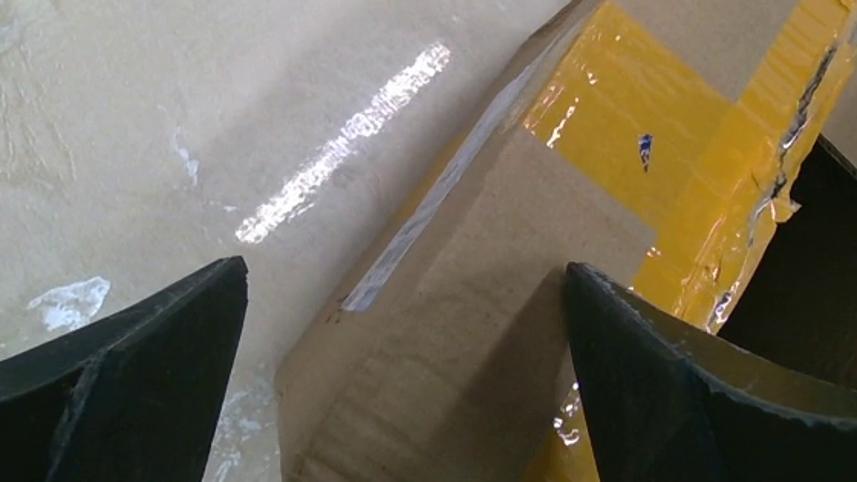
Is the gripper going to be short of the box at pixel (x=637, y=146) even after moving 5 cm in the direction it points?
no
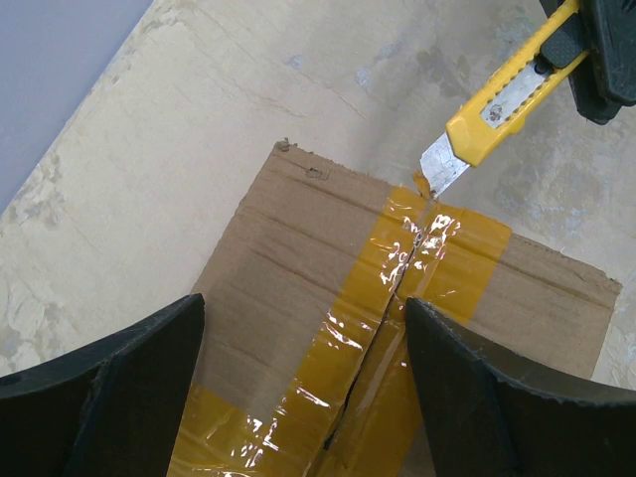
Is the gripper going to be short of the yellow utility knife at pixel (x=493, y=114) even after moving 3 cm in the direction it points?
yes
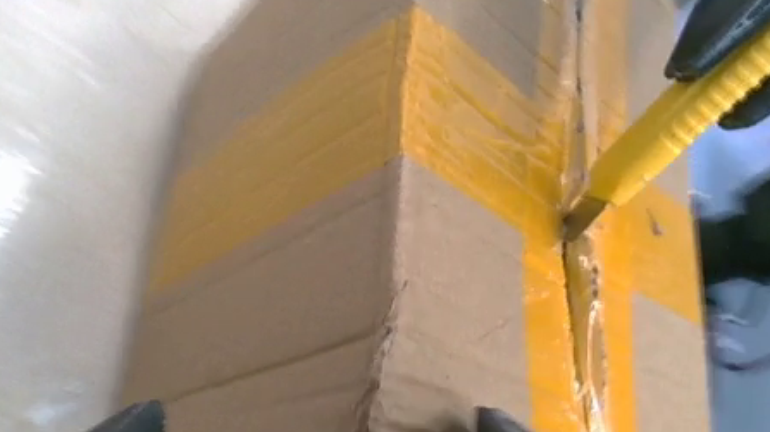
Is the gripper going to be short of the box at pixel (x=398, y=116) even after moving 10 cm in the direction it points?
no
